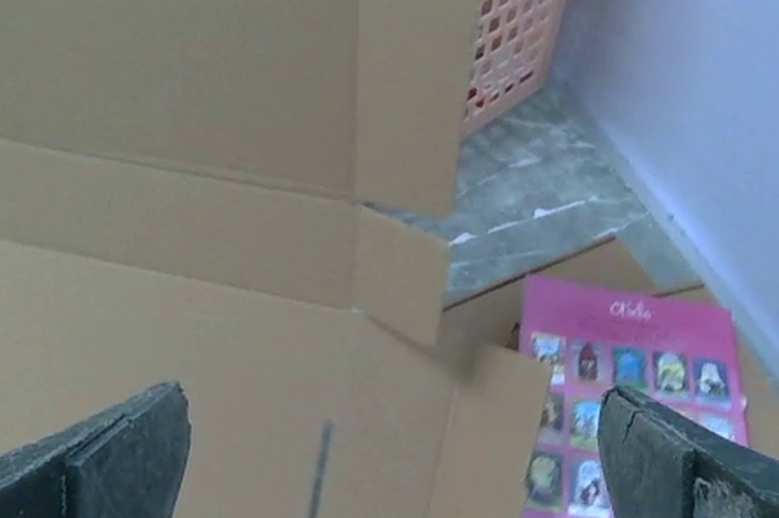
Viewing the camera frame through a mirror by mistake, on which side of the gripper would the pink booklet near (604, 338) seem to be, right or left? Answer in JSON.
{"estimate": "left"}
Is it true that the part of the paper box near (162, 99) is anywhere but the left half of the image? Answer in JSON.
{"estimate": "no"}
To bring the pink booklet near (604, 338) within the gripper's grasp, should the gripper travel toward the camera image's left side? Answer in JSON.
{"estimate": "no"}
